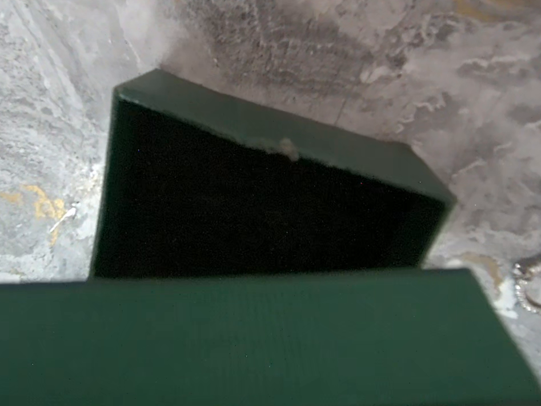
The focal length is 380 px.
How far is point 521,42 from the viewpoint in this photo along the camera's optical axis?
0.110 m

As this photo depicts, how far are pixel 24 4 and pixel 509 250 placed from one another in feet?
0.554

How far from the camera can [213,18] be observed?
10.7 cm

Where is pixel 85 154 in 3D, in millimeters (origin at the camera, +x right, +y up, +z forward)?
(-65, 16, 125)

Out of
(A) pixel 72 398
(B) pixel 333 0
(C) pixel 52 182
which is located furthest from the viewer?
(C) pixel 52 182

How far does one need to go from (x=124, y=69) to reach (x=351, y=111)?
72 mm

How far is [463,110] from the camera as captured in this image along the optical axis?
0.386 ft

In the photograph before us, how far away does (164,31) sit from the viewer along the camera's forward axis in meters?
0.109

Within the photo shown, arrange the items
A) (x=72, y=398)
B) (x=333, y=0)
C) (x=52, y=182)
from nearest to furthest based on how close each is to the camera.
(x=72, y=398) → (x=333, y=0) → (x=52, y=182)

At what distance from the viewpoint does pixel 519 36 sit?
11.0 centimetres

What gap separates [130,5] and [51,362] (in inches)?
3.76

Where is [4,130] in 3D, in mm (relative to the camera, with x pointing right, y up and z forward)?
(-95, 24, 122)

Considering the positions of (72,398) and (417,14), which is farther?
(417,14)

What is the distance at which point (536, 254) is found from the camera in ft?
0.444

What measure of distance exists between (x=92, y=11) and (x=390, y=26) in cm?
8.9

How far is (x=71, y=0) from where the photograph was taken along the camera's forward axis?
0.105 metres

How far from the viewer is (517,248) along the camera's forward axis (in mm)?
135

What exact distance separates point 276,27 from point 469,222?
8.1 cm

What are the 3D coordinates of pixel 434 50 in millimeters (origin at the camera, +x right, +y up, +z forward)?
(44, 40, 111)

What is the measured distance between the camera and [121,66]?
4.44 inches

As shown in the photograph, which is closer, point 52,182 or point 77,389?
point 77,389

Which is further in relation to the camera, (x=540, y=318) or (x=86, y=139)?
(x=540, y=318)
